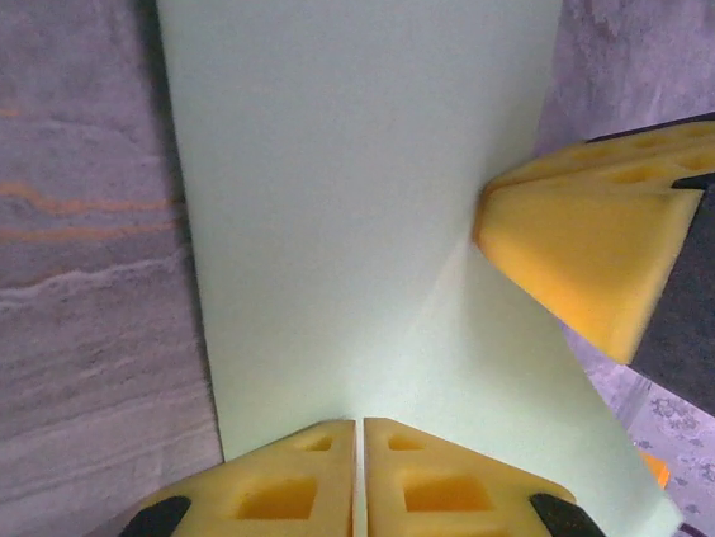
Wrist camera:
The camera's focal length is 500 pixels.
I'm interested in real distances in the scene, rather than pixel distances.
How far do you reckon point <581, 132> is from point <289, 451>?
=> 12.9 cm or so.
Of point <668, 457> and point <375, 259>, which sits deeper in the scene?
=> Point <668, 457>.
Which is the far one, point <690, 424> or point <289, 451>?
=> My answer is point <690, 424>.
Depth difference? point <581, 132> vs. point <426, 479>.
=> That's about 8.0 cm.
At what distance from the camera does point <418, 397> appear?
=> 11.3 cm, roughly.
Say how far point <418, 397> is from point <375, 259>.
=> Somewhere around 4.2 cm.
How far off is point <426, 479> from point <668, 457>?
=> It's about 66.5 cm.
